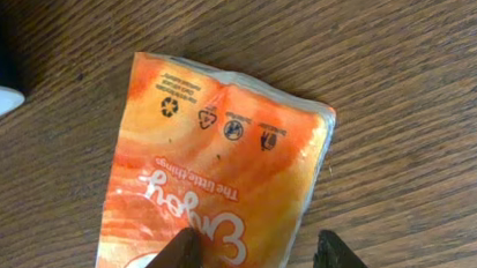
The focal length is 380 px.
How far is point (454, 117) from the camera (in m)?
0.096
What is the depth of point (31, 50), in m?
0.140
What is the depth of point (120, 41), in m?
0.126
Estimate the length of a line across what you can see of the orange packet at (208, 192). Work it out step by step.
Real span ≈ 5.6 cm
Endpoints: (110, 173), (303, 212)
Span in the image = √((303 - 110)² + (212 - 173)²) = 197 px
